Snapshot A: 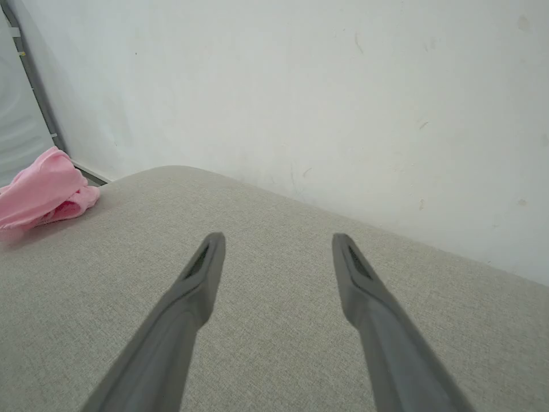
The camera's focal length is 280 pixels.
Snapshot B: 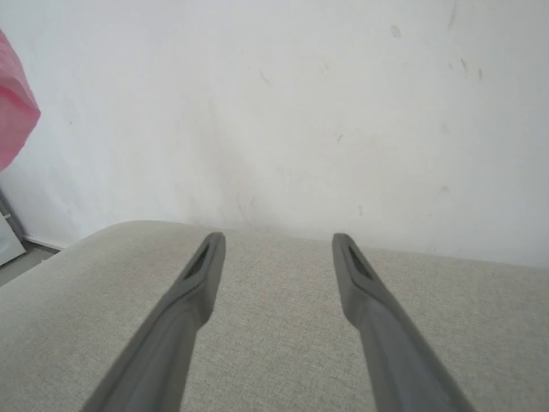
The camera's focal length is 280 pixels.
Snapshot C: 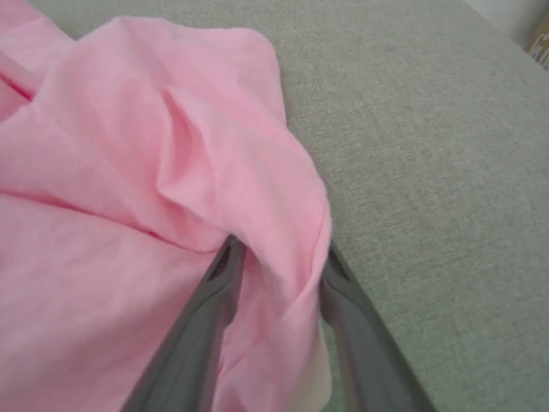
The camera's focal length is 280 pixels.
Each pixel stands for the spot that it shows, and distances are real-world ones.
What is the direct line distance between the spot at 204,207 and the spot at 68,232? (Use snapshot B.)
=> Around 89.5cm, point to point.
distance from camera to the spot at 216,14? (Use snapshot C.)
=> Estimated at 26.7cm.
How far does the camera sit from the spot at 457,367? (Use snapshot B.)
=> Roughly 20.6cm.
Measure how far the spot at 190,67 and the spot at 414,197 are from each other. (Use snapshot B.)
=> Just about 44.4cm.
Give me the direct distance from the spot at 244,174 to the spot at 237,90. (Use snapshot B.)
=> I'd say 16.0cm.
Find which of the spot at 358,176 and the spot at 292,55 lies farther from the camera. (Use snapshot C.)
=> The more distant is the spot at 292,55.
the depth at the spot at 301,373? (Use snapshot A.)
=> Roughly 20.9cm.
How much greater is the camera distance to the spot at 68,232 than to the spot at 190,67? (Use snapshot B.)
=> About 69.5cm further away.
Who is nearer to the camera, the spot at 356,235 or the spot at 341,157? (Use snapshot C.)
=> The spot at 356,235 is closest.
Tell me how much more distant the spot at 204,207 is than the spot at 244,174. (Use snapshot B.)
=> My estimate is 11.1cm.
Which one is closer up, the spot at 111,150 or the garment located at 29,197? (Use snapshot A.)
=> The garment located at 29,197, I think.
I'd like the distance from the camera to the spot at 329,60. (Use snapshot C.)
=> I'd estimate 20.4cm.
